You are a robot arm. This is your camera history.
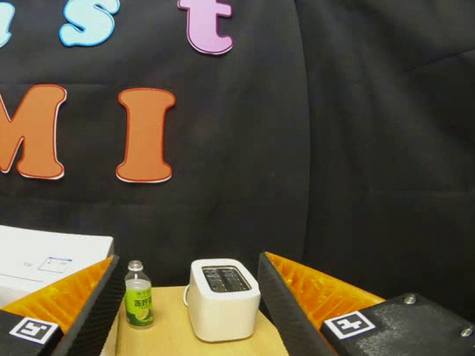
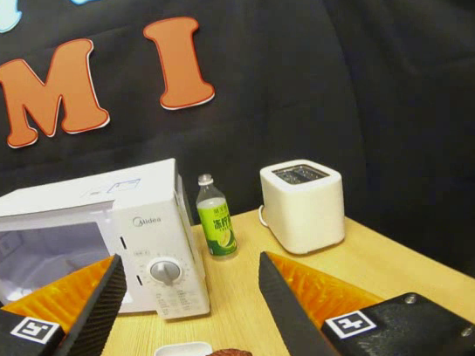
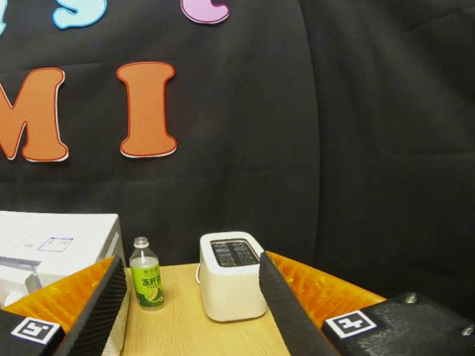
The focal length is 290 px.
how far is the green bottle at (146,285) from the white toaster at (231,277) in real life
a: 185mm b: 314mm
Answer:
a
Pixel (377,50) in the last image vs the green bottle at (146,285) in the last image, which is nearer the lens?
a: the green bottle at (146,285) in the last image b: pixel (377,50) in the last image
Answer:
a
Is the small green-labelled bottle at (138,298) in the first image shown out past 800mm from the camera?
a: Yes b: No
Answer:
b
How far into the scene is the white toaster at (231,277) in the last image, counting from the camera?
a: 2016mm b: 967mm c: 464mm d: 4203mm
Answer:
c
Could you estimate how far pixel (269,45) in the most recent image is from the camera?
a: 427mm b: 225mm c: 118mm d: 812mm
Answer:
d
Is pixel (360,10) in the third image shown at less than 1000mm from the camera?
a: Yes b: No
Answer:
a
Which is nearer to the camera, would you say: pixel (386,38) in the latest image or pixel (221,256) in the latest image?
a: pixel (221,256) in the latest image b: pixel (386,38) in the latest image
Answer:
a
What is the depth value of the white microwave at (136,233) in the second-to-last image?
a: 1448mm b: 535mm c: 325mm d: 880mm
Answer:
c
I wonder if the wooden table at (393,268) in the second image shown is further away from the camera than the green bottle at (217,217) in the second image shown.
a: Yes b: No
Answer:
b
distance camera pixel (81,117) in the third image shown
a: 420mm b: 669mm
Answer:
b
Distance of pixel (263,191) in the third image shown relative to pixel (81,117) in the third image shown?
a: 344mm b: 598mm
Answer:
b
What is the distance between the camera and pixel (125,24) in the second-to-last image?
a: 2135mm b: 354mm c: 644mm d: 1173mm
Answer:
c
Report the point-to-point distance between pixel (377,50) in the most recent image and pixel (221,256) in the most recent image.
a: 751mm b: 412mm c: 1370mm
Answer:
a
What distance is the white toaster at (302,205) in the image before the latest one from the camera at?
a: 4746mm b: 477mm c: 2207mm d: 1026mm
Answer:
b
